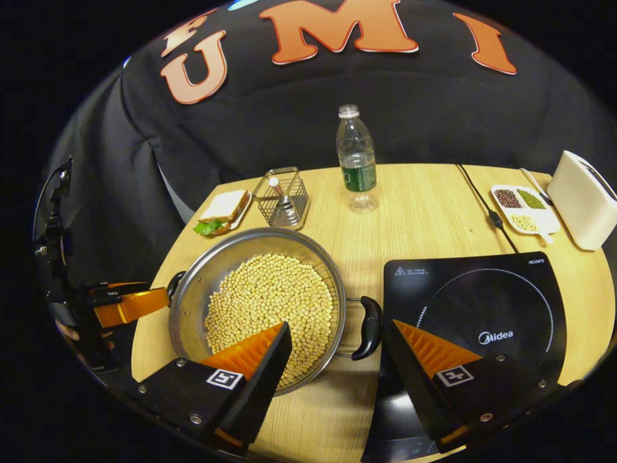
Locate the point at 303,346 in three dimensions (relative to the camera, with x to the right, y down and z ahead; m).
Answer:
(-0.011, 0.150, 0.205)

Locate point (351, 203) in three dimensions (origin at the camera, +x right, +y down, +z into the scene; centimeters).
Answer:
(7.9, -6.0, 37.0)

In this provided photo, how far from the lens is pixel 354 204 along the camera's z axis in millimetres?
368

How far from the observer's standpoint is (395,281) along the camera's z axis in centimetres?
21.1

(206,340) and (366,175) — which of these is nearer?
(206,340)

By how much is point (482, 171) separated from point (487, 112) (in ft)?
0.705

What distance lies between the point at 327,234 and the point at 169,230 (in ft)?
2.566

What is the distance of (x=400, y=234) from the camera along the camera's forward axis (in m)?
0.315

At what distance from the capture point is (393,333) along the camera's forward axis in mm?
119

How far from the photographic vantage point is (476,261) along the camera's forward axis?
19.1cm

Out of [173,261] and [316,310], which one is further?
[173,261]

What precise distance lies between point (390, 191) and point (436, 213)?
0.387 ft

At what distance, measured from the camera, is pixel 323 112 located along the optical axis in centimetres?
43.8

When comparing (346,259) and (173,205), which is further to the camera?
(173,205)

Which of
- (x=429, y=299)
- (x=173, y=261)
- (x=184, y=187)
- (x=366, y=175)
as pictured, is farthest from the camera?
(x=184, y=187)

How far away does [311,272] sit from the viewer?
0.275m

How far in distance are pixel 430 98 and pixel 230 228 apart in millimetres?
612

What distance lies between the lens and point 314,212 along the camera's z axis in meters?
0.425

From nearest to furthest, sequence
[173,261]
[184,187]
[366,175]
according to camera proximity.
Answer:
[366,175], [173,261], [184,187]

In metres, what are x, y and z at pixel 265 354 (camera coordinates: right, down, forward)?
(-0.027, 0.079, 0.098)

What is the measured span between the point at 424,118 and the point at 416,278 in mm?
488

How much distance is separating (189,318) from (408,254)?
34.3cm

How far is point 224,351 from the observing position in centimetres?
9.6
